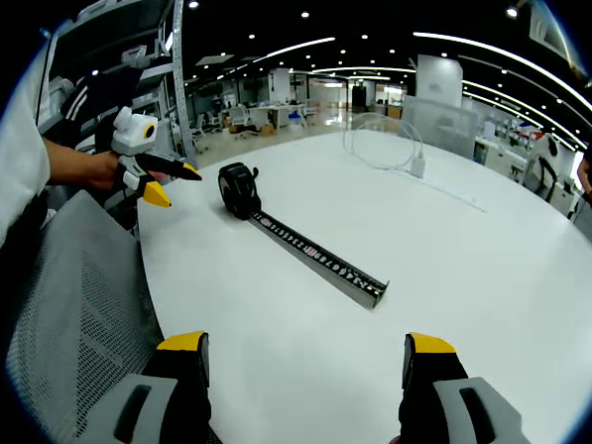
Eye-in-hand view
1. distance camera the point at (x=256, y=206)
About 340 millimeters.
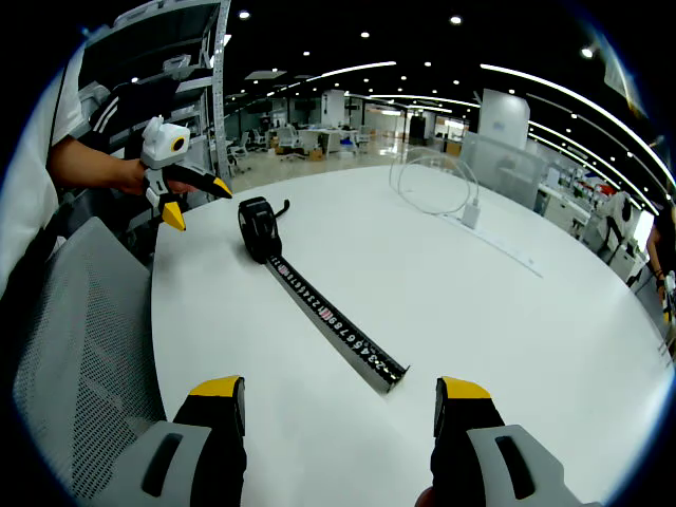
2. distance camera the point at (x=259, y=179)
About 3042 millimeters.
